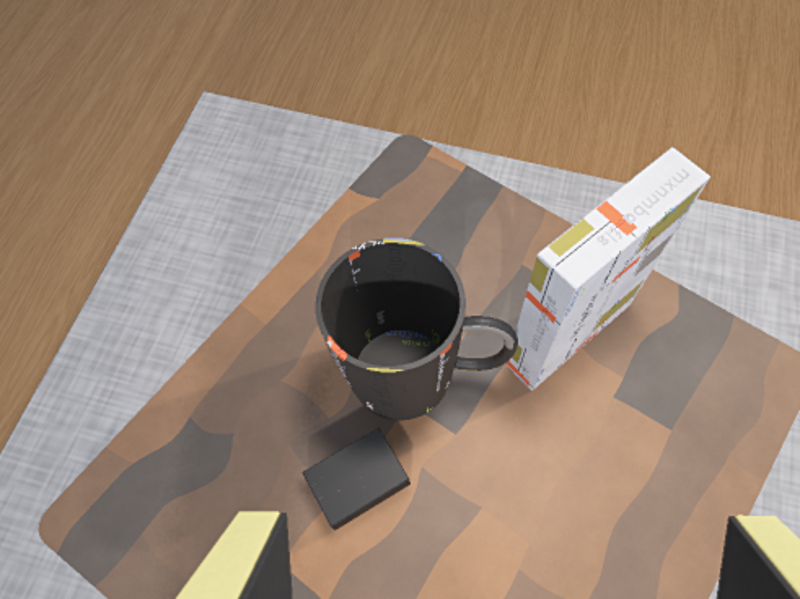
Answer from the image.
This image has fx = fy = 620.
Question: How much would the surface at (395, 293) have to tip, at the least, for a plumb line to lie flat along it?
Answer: ~3 deg

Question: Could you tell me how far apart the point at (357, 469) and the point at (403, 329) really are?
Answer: ~12.7 cm

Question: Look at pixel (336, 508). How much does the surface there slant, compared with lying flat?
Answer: ~1 deg

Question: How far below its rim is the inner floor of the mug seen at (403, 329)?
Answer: ~12.5 cm

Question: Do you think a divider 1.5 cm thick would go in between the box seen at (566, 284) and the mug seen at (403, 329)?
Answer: No

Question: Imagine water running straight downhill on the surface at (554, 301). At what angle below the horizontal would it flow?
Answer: ~90 deg

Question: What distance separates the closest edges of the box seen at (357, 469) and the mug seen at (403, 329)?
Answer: ~1.2 cm

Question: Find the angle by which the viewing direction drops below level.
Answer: ~62 deg

